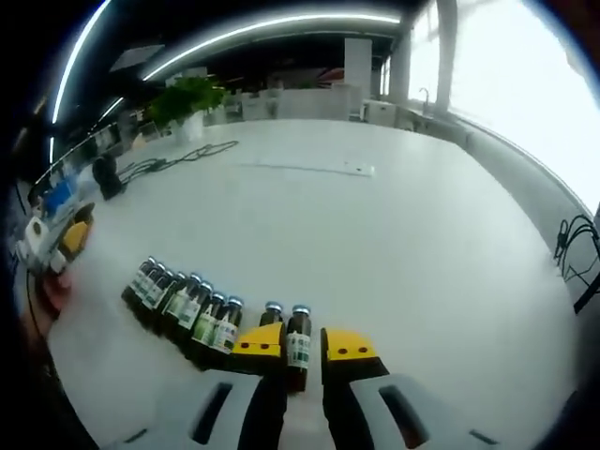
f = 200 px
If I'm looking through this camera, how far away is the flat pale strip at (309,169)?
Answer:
38.5 centimetres
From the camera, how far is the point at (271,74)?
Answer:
391.3 centimetres
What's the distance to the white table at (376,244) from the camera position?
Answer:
22.2 centimetres
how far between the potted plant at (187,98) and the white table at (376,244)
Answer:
83.0 centimetres
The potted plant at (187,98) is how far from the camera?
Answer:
53.4 centimetres
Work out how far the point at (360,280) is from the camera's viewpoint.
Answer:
18.4 centimetres
